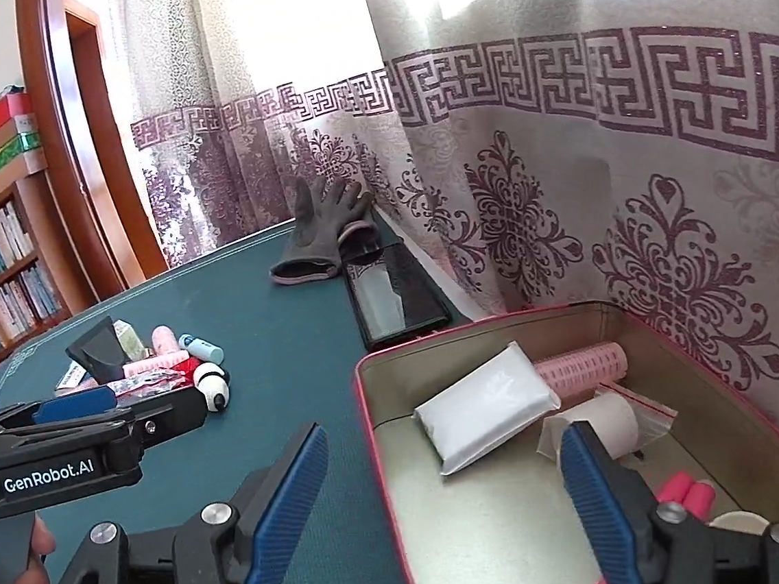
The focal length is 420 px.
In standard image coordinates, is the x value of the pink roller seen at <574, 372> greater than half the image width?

yes

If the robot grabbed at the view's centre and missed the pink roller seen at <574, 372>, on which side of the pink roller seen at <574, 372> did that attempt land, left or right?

left

